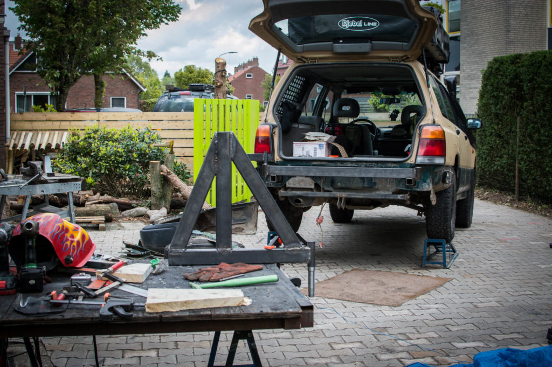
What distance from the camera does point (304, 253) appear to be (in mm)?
3127

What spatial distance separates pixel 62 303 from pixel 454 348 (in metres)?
2.80

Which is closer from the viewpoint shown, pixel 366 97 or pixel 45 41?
pixel 366 97

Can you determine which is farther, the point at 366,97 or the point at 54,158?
the point at 54,158

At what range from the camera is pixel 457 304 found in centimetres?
517

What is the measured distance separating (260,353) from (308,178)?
2.70 meters

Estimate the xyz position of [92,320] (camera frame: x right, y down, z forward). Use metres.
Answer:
(-0.79, 0.59, 2.40)

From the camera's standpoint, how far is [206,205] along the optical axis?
905 centimetres

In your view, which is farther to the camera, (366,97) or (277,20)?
(366,97)

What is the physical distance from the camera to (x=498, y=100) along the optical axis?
12.5 metres

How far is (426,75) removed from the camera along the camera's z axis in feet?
20.8

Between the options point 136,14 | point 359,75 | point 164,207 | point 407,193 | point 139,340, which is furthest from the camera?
point 136,14

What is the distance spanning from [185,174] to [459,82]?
19.4m

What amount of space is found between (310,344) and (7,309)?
233 cm

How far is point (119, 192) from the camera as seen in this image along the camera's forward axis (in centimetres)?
1028

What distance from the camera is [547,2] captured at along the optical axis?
2342 centimetres

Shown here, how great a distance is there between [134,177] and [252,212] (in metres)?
2.65

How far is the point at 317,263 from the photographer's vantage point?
22.3 feet

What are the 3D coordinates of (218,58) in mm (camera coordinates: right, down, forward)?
(-1133, -2469, 11008)

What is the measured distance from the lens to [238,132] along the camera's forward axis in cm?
1039

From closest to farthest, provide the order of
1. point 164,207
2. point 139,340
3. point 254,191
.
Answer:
point 254,191
point 139,340
point 164,207

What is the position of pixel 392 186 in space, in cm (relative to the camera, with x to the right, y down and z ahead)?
(126, 3, 602)

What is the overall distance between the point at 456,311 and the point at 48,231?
3.57m
